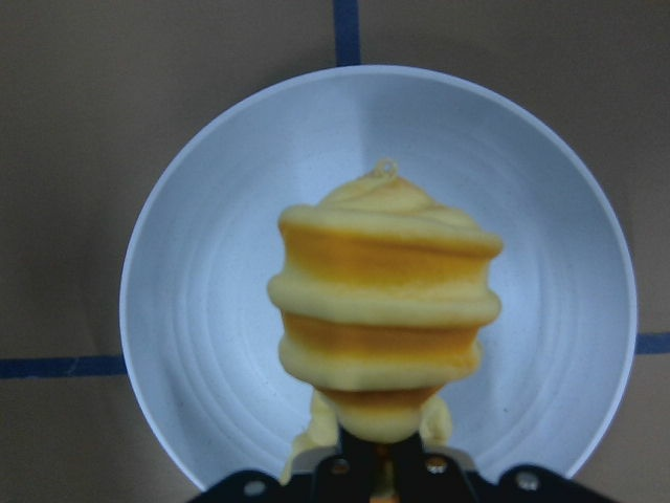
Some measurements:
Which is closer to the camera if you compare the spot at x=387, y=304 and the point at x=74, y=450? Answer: The spot at x=387, y=304
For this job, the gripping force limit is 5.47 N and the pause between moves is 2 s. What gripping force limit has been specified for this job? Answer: 5.47 N
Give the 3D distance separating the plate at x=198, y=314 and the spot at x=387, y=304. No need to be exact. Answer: Around 5 in
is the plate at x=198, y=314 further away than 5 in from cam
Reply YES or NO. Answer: YES
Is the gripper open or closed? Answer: Not clear from this view
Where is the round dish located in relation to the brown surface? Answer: The round dish is resting on top of the brown surface.
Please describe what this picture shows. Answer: The picture shows a ridged, cream-and-orange striped object in front of a pale round plate, which rests on a brown surface marked with blue lines, with part of a black gripper at the bottom edge.
